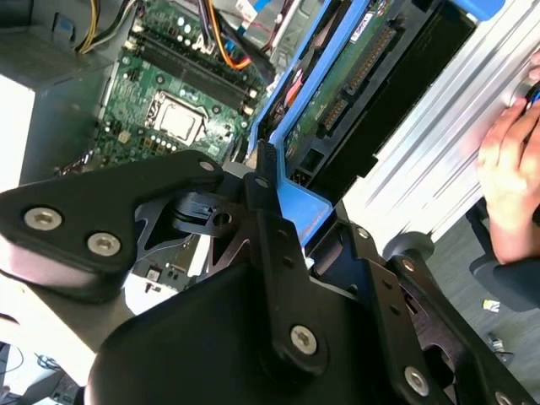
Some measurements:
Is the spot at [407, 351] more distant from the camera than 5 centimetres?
yes
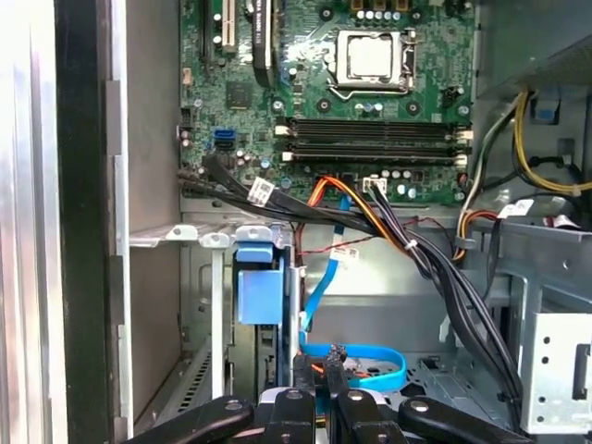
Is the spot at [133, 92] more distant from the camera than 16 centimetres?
yes
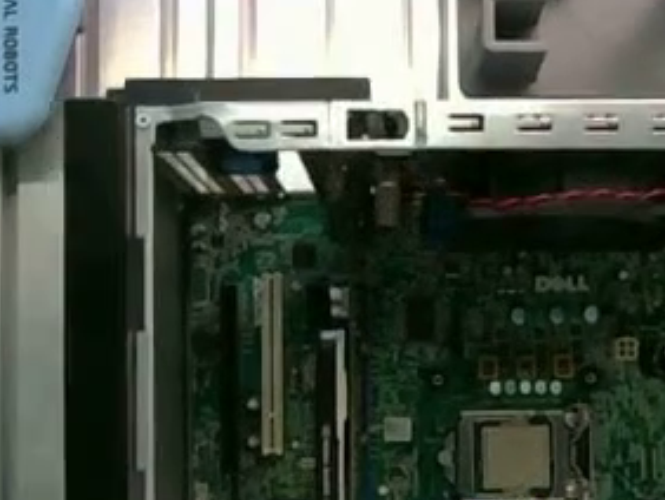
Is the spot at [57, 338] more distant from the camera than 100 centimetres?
no
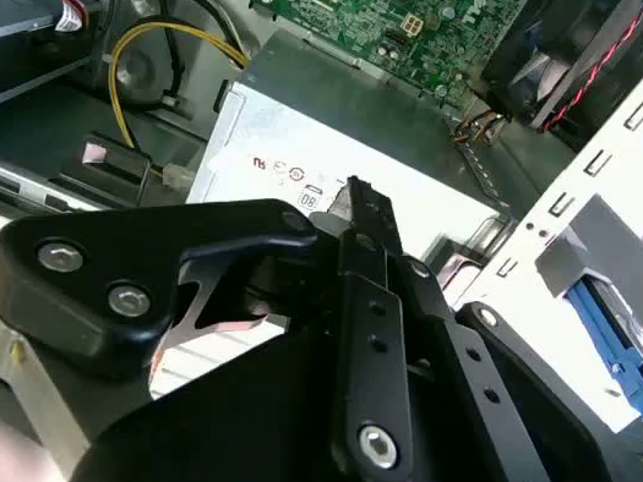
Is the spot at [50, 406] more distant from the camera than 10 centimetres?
no
